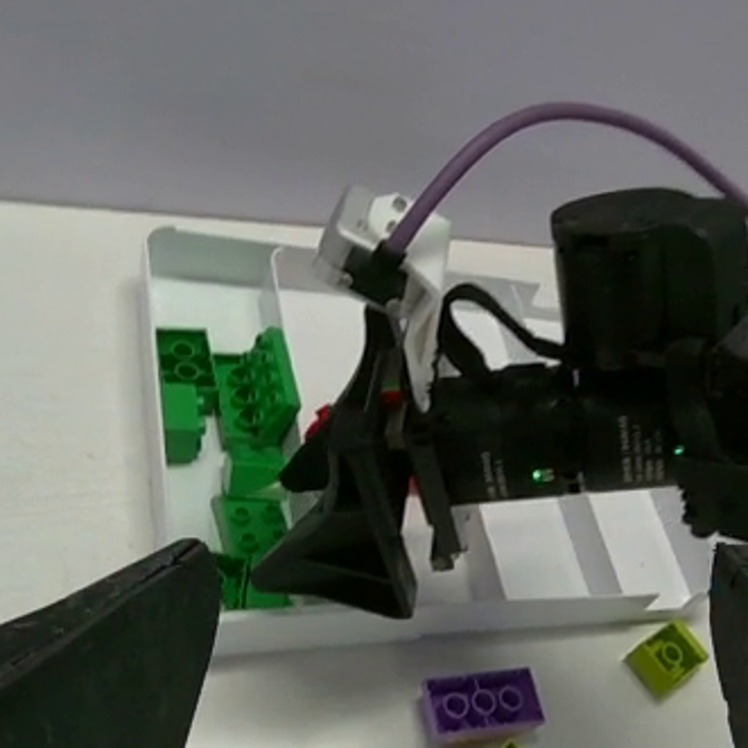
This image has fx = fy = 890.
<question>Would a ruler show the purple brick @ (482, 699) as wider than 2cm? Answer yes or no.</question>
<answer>Yes.</answer>
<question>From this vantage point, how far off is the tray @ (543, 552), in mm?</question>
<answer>562mm, roughly.</answer>
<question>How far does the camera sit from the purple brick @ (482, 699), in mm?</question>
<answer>Maybe 469mm.</answer>
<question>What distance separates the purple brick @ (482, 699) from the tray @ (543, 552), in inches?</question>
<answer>I get 4.8in.</answer>
